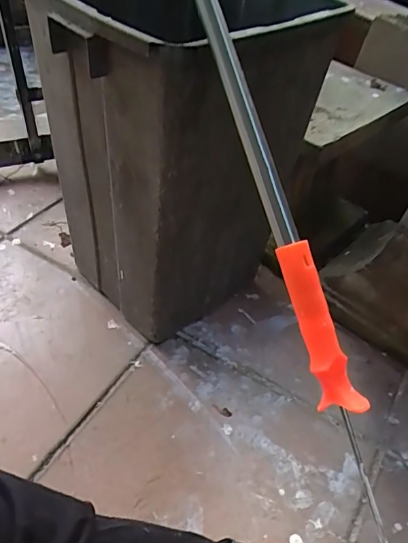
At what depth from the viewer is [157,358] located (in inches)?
31.29

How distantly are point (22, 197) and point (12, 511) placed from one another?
0.928 metres

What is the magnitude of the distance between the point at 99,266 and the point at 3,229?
29.5 cm

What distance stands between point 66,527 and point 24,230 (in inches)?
32.52

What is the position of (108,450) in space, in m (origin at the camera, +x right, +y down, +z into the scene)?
(-0.137, 0.257, 0.671)

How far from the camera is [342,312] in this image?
33.89 inches

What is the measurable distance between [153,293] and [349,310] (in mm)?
367

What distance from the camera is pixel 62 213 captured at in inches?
39.67

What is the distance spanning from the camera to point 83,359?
779 mm

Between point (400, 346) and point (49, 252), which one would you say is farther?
point (49, 252)

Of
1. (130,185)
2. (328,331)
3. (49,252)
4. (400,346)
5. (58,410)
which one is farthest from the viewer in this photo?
(49,252)

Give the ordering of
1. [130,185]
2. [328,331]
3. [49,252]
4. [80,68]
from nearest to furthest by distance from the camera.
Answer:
[328,331] < [80,68] < [130,185] < [49,252]

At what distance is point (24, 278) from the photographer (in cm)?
87.9

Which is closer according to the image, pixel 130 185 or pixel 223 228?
pixel 130 185

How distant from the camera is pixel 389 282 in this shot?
851 millimetres

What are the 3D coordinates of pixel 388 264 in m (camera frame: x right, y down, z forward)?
(0.329, -0.012, 0.853)

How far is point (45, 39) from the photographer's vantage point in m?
0.598

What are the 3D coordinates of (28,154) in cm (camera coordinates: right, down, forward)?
(-40.4, -27.0, 107.4)

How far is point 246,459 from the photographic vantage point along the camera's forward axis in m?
0.693

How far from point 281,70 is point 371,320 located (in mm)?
461

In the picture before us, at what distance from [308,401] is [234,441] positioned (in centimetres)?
14.7

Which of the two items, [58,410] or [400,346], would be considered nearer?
[58,410]

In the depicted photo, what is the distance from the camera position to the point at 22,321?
813 mm
